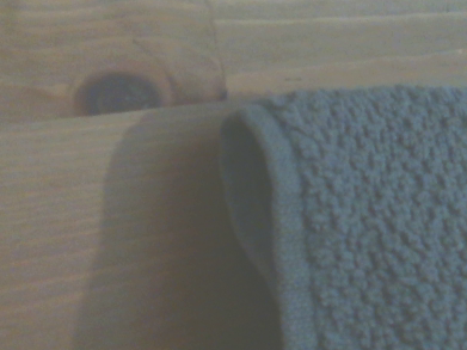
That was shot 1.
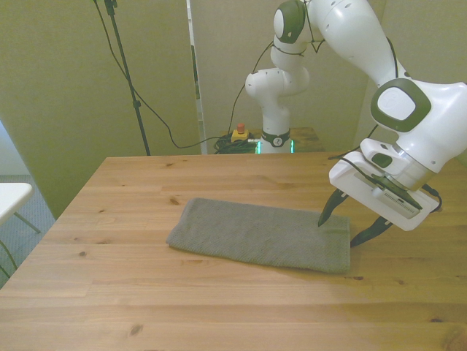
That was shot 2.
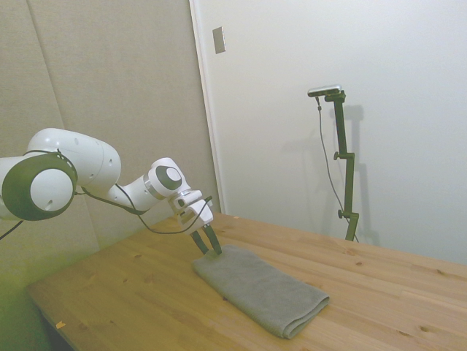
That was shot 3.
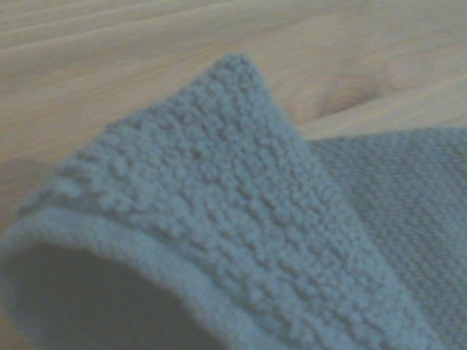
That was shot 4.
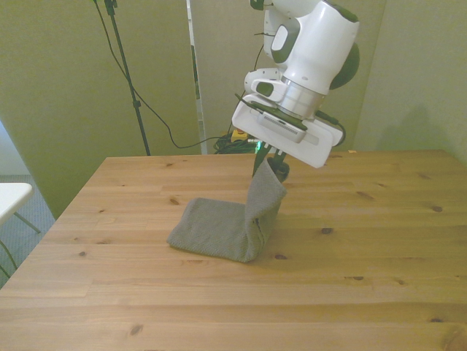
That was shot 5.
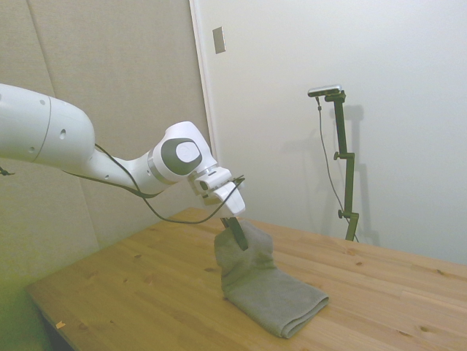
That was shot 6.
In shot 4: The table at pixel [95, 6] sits 290 mm from the camera.
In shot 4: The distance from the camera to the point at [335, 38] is 328 mm.
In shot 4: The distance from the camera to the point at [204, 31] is 305 mm.
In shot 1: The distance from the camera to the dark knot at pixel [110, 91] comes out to 155 mm.
